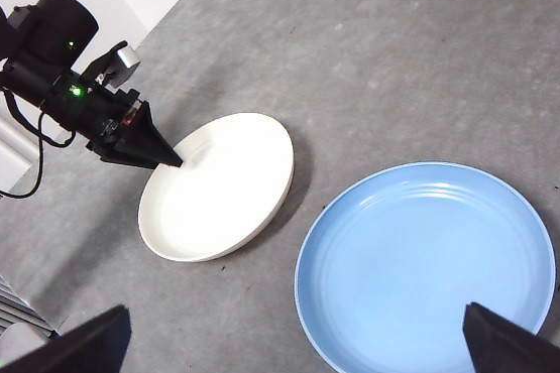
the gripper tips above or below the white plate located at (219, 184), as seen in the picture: below
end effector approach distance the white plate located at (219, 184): 15.9 inches
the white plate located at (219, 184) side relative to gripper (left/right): left
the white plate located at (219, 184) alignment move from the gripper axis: 3.6 inches left; 3.7 inches down
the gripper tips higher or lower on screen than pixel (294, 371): higher
